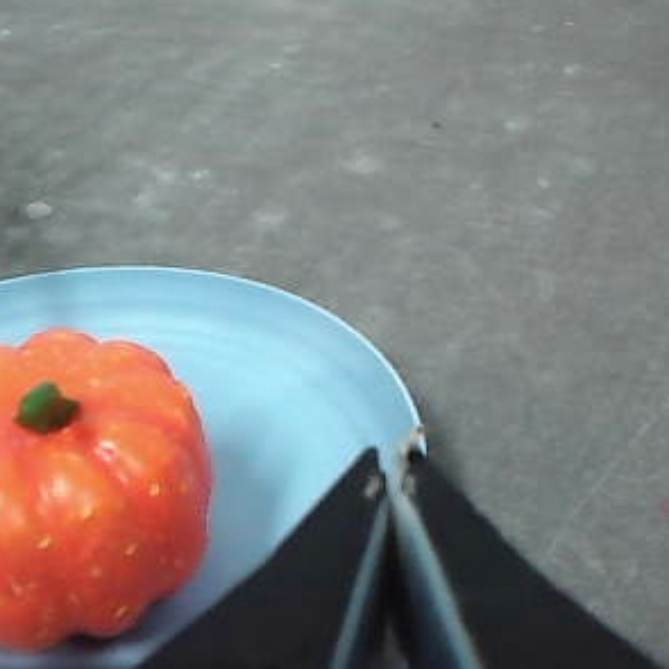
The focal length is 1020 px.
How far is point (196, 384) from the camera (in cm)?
33.9
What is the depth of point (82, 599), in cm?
23.1
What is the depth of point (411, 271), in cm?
40.3
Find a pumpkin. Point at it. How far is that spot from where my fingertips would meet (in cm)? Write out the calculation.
Where the fingertips would meet: pixel (391, 473), depth ≈ 13.4 cm
Pumpkin: pixel (39, 472), depth ≈ 22.9 cm
Forward = object depth - fingertip depth = 22.9 - 13.4 = 9.5 cm
Right of the fingertips ≈ -7.9 cm
Down from the fingertips ≈ 1.8 cm
Total distance = √(forward² + right² + down²) = √(9.5² + (-7.9)² + 1.8²) = 12.5 cm
